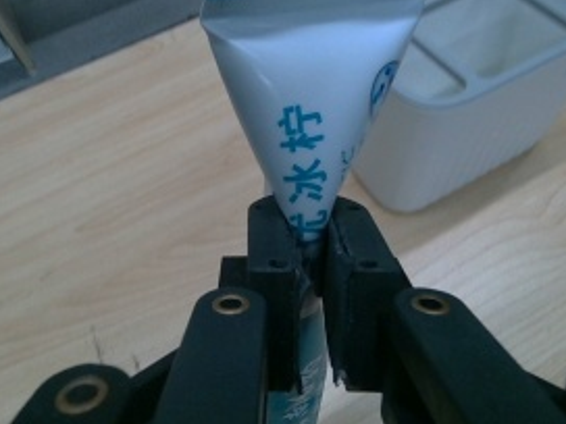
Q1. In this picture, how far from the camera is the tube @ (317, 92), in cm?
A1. 7.8 cm

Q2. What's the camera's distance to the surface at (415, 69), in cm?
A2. 25.9 cm

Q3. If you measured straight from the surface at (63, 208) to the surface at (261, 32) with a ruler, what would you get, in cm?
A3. 32.1 cm

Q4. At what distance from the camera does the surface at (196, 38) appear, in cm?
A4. 44.2 cm

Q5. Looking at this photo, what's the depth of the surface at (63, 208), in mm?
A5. 345 mm

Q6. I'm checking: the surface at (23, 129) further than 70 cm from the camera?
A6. nope

